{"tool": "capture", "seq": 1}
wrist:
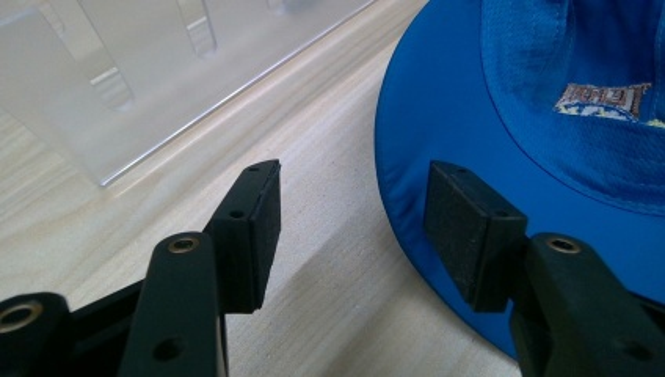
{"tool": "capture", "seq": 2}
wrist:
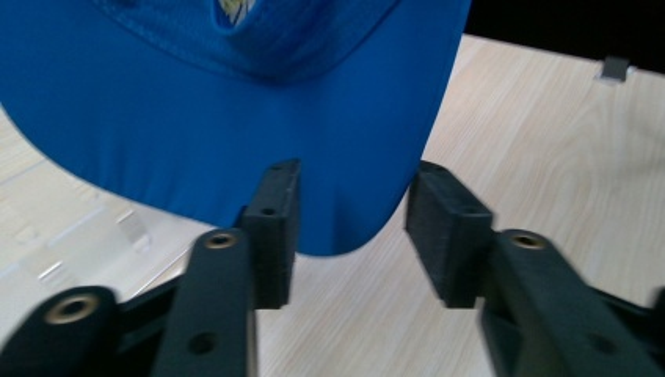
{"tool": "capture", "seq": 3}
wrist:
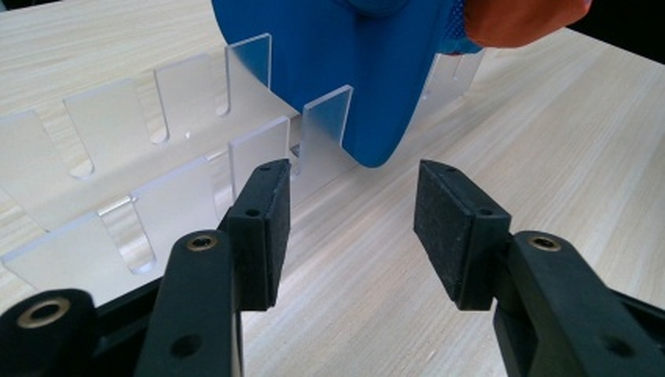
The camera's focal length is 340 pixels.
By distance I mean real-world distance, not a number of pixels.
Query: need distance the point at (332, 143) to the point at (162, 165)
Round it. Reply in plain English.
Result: Around 10 centimetres, point to point.
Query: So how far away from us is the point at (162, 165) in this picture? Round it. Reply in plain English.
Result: I'd say 20 centimetres.
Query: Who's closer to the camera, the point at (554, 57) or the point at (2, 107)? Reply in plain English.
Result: The point at (2, 107), by the look of it.
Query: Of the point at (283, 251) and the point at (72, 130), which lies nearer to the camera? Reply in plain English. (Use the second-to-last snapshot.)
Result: That would be the point at (283, 251).
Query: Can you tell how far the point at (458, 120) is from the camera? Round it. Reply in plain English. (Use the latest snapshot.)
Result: Its depth is about 27 centimetres.
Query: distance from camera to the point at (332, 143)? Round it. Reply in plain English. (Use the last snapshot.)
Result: Depth: 19 centimetres.
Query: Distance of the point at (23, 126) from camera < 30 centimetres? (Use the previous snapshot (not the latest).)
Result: Yes.
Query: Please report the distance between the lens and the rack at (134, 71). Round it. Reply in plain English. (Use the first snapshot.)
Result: Roughly 12 centimetres.
